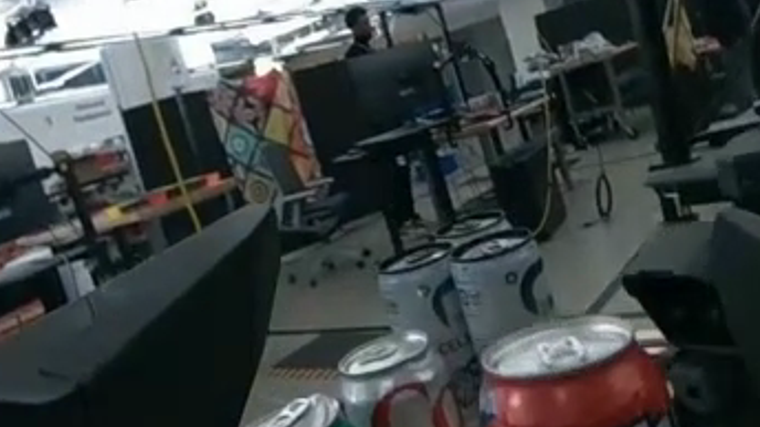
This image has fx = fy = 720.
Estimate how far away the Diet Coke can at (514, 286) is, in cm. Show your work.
Actual size ≈ 5.2 cm
Edge pixels: (462, 302), (545, 277)
Apparent size = √((545 − 462)² + (302 − 277)²) = 87 px
Distance = focal length × actual size ÷ apparent size = 720 × 5.2 ÷ 87 = 43.0 cm
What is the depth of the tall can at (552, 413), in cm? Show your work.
Actual size ≈ 5.8 cm
Edge pixels: (487, 417), (670, 408)
Apparent size = √((670 − 487)² + (417 − 408)²) = 183 px
Distance = focal length × actual size ÷ apparent size = 720 × 5.8 ÷ 183 = 22.8 cm
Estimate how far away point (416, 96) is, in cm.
452.3
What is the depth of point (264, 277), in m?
0.099
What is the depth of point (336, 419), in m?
0.345
